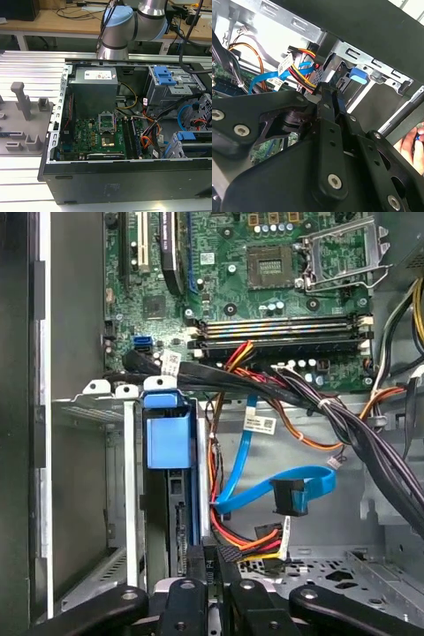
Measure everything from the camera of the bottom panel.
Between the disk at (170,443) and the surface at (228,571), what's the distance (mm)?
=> 71 mm
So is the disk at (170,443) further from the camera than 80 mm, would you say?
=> yes
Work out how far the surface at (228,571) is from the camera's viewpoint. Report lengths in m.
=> 0.132 m
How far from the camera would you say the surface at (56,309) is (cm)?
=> 19.2 cm
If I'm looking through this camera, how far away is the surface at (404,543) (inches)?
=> 11.3 in
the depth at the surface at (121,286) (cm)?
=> 33.0 cm
